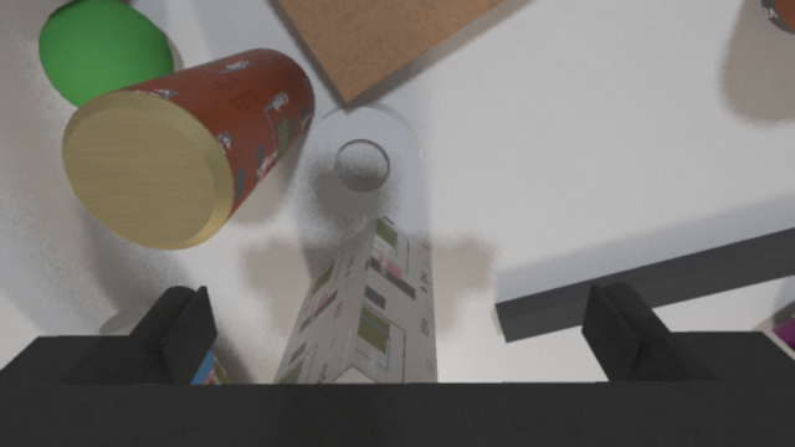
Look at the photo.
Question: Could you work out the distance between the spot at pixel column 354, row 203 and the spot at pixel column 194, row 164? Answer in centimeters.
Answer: 13.5

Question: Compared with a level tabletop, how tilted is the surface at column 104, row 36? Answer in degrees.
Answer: 43

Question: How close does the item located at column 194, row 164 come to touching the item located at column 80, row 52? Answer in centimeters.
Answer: 1.8

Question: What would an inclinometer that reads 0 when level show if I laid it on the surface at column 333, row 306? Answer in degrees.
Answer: 90

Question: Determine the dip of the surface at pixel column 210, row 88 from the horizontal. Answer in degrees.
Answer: 90

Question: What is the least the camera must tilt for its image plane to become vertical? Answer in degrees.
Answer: 63

